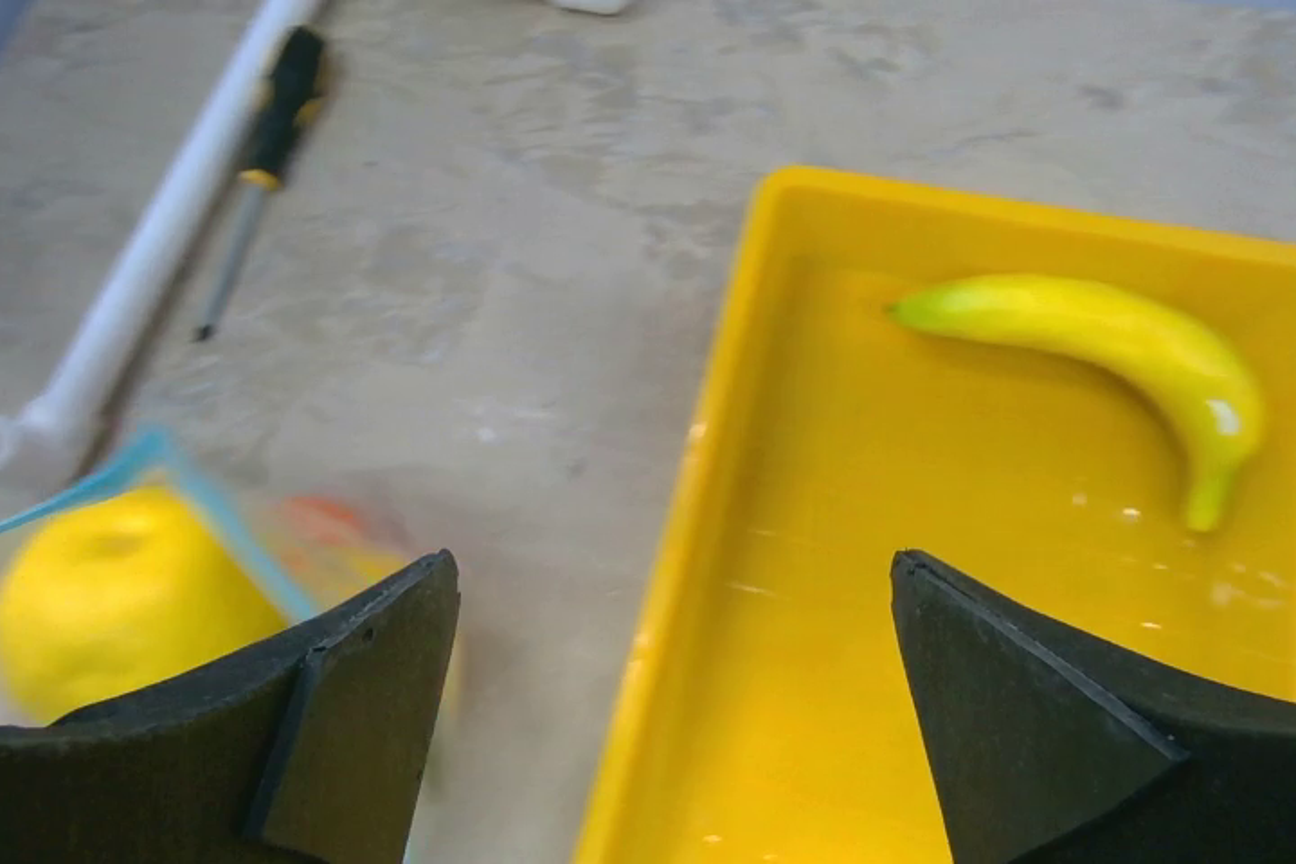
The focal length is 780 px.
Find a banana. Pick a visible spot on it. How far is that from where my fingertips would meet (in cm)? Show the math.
Where the fingertips would meet: at (674, 581), depth: about 14.8 cm
Banana: at (1080, 319), depth: about 31.6 cm
Forward = object depth - fingertip depth = 31.6 - 14.8 = 16.8 cm
Right of the fingertips: about 16.3 cm
Down from the fingertips: about -7.6 cm
Total distance = sqrt(forward^2 + right^2 + down^2) = sqrt(16.8^2 + 16.3^2 + (-7.6)^2) = 24.6 cm
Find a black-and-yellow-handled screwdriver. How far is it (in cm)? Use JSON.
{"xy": [296, 81], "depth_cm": 45.5}
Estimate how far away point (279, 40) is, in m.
0.466
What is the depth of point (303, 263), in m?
0.447
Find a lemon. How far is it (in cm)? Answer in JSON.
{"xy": [126, 602], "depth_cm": 20.7}
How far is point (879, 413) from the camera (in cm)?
38.0
